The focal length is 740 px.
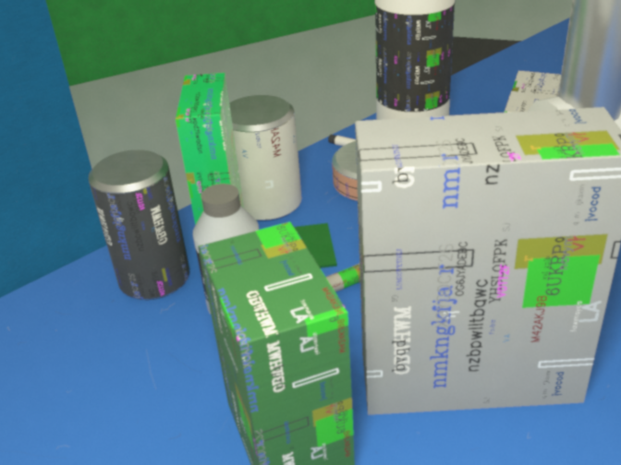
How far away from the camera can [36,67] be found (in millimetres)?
1798

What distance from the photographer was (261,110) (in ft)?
2.35

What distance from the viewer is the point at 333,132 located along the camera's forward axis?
266.8 centimetres

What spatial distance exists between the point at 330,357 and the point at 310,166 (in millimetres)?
437

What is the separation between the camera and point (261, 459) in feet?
1.49

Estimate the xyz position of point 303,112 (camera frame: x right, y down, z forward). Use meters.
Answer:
(-0.026, -0.461, 2.814)

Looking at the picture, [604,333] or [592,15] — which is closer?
[592,15]

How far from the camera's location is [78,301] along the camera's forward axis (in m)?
0.67

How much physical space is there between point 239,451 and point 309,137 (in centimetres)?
217.8

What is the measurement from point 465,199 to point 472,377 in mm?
154

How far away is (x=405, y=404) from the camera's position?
1.759 feet

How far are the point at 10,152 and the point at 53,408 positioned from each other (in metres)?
1.42

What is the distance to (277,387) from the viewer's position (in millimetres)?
425

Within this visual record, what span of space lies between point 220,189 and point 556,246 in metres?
0.27

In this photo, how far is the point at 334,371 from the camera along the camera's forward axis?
0.43 metres

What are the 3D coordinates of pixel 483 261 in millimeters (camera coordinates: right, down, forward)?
(109, 18, 459)

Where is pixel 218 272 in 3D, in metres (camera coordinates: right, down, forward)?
(-0.056, 0.024, 0.447)

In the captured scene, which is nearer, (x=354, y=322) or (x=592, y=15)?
(x=592, y=15)

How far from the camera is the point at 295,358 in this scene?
0.42 meters

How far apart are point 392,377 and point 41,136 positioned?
1.58 meters
